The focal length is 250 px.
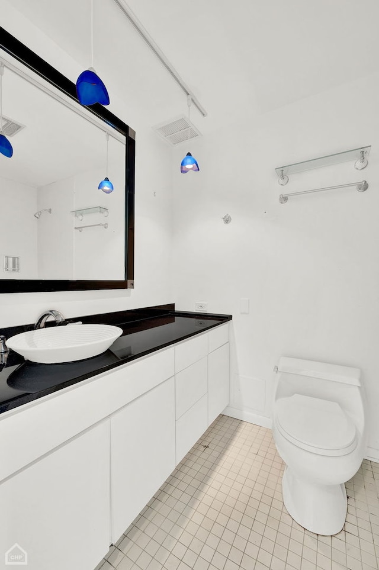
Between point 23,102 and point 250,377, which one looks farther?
point 250,377

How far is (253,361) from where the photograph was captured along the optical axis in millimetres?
2035

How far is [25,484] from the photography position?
2.37 feet

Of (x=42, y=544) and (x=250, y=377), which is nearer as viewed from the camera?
(x=42, y=544)

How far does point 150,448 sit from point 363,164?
208 centimetres

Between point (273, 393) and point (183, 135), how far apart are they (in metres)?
2.18

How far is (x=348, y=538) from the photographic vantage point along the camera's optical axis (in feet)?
3.82

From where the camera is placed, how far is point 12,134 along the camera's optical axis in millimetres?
1205

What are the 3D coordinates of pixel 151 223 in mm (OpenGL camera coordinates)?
(-333, 537, -2158)

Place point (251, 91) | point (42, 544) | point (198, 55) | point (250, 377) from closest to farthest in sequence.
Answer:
point (42, 544), point (198, 55), point (251, 91), point (250, 377)

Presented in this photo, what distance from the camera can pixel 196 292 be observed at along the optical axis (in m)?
2.30

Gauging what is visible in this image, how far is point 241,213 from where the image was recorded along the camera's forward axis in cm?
206

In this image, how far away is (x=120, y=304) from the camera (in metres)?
1.87

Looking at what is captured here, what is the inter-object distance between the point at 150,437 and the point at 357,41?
2.39 metres

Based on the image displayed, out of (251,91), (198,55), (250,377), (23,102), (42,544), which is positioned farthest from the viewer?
(250,377)

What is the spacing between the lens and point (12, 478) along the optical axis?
69 centimetres

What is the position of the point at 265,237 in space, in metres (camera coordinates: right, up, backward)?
(0.60, 0.38, -1.96)

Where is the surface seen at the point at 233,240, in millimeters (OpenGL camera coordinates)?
(373, 376, -2094)

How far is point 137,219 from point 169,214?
48cm

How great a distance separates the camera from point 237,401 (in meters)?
2.14

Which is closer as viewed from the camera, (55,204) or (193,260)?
(55,204)

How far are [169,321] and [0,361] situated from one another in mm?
1163

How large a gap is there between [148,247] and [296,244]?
119cm
